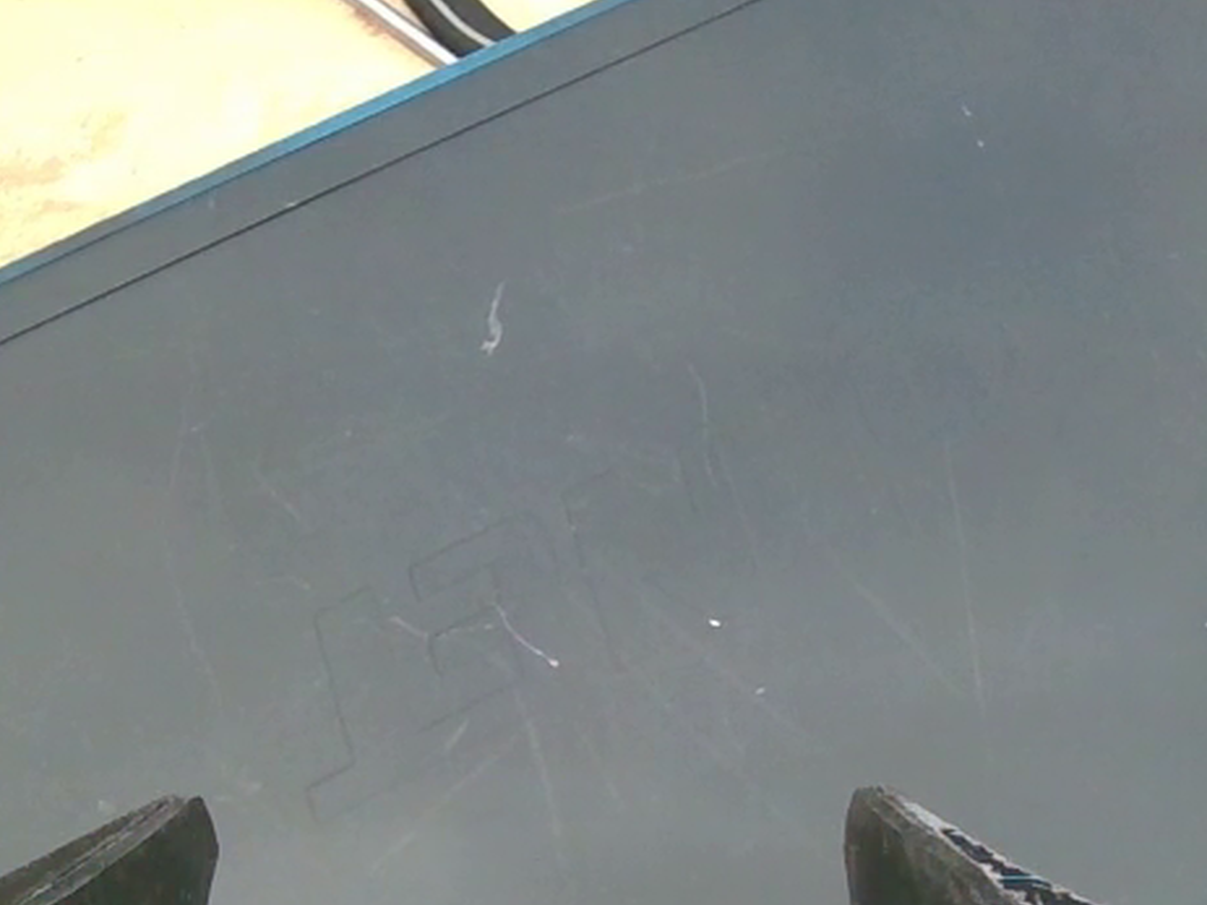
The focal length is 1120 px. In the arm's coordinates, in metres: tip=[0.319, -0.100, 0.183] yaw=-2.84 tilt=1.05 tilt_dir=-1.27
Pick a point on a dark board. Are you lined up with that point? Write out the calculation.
Dark board: pixel (882, 384)
Going straight down, the gripper lands at: (551, 839)
Offset right in the picture ≈ 0.086 m
Offset up in the picture ≈ 0.116 m
Picture right, in the arm's axes = (cos(yaw), sin(yaw)) = (cos(-2.84), sin(-2.84)) = (-0.955, -0.297)
Picture up, in the arm's axes = (-sin(yaw), cos(yaw)) = (0.297, -0.955)
Move = offset right · picture right + offset up · picture up = 0.086 · (-0.955, -0.297) + 0.116 · (0.297, -0.955) = (-0.048, -0.136) m
New position = tip + move = (0.319, -0.100) + (-0.048, -0.136) = (0.271, -0.236) m
Length of the move = √((-0.048)² + (-0.136)²) = 0.144 m
Lined up (within 0.02 m)? 0.144 ≥ 0.02, so no
